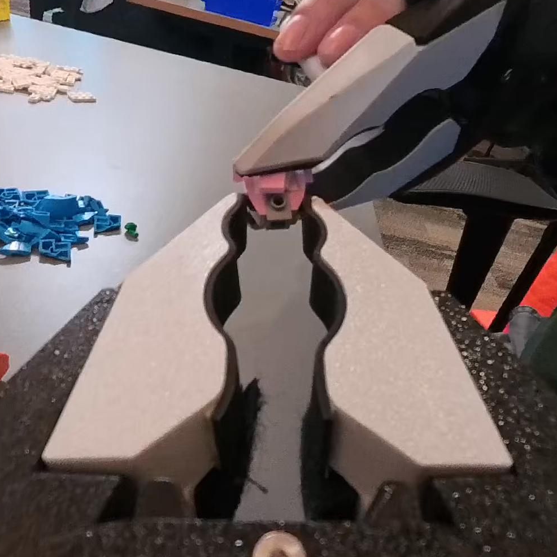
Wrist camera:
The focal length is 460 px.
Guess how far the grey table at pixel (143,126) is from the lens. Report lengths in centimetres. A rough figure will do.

Roughly 44 centimetres.

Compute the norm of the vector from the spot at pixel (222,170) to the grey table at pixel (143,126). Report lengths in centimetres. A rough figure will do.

11 centimetres or so.

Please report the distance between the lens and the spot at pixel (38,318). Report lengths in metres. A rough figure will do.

0.22 metres from the camera.

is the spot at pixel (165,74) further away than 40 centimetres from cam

yes

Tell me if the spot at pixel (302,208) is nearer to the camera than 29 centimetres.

yes

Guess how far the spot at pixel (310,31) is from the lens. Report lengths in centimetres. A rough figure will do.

15 centimetres.

